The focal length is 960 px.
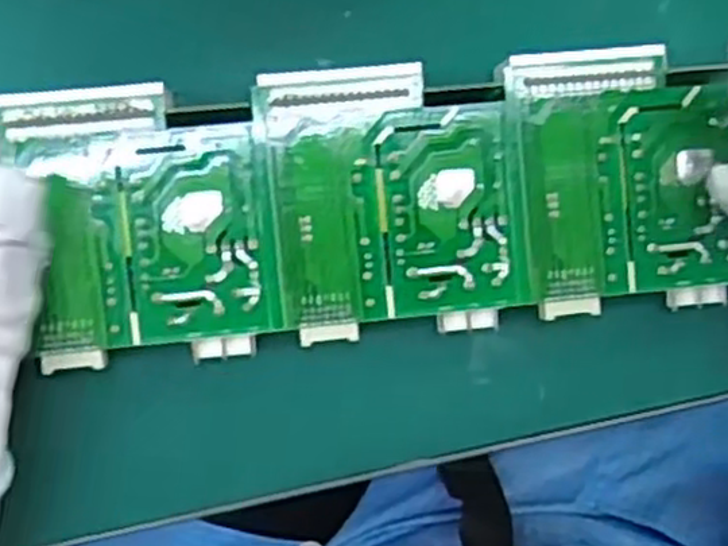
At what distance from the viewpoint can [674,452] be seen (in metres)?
0.45

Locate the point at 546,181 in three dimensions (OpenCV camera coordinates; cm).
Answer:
(5.2, -2.6, 27.2)

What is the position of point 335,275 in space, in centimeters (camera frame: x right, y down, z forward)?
(-0.8, 0.1, 26.9)

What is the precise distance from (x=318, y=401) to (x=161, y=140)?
0.09 m

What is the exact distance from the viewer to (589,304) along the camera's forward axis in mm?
276

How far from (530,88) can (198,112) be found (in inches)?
3.63

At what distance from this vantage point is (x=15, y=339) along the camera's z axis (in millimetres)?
240

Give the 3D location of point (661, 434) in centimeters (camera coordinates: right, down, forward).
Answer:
(14.5, 7.9, 46.2)

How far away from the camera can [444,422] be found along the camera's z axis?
0.29 metres

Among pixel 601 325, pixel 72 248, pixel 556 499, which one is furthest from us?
pixel 556 499

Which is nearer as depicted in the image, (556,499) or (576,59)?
(576,59)

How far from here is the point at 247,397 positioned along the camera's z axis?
0.924ft

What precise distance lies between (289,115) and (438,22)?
0.06 meters

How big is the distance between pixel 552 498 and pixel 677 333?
17.7 centimetres

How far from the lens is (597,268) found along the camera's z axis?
275 mm

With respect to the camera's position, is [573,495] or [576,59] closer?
[576,59]

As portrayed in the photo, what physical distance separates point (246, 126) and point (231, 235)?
30 millimetres

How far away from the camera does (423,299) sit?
271 mm

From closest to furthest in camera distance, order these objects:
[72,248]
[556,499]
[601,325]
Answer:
[72,248] → [601,325] → [556,499]

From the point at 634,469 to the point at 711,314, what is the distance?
0.18 metres

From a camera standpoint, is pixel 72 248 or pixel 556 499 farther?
pixel 556 499

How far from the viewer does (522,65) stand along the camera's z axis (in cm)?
26.8

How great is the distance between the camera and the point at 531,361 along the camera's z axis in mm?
290
